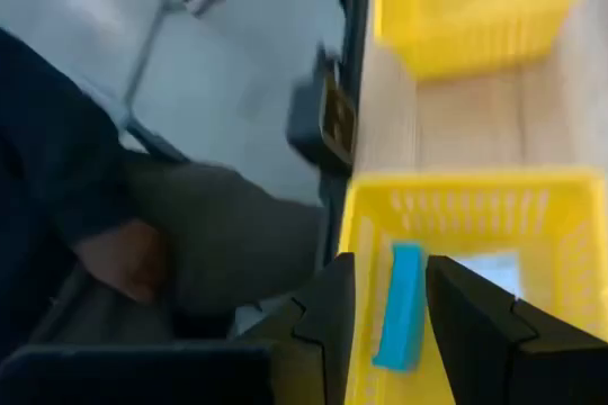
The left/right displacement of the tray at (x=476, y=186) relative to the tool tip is 4 centimetres to the right.
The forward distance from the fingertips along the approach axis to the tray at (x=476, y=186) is 6 centimetres.
